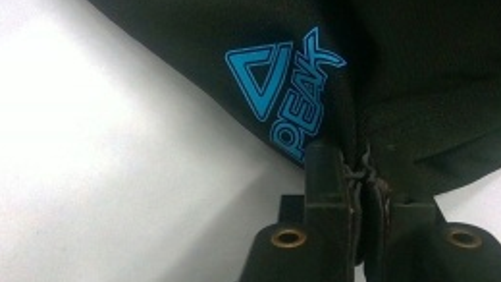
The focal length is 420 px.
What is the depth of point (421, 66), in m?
0.14
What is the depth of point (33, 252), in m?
0.12
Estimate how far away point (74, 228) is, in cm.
12.2
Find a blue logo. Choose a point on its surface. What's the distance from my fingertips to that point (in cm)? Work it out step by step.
Where the fingertips would meet: pixel (348, 186), depth ≈ 11.4 cm
Blue logo: pixel (295, 118), depth ≈ 10.8 cm
Ahead = object depth - fingertip depth = 10.8 - 11.4 = -0.6 cm
Right of the fingertips ≈ -1.4 cm
Down from the fingertips ≈ -1.8 cm
Distance = √(ahead² + right² + down²) = √((-0.6)² + (-1.4)² + (-1.8)²) = 2.4 cm
